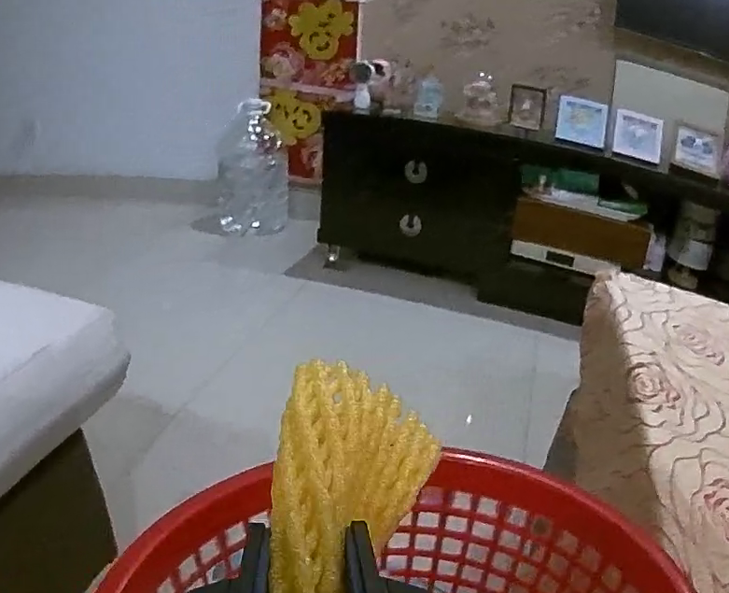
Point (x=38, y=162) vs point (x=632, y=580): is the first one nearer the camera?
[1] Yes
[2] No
2
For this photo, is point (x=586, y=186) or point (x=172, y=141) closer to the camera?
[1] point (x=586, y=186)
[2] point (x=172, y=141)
1
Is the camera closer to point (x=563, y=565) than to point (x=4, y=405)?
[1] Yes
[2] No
1
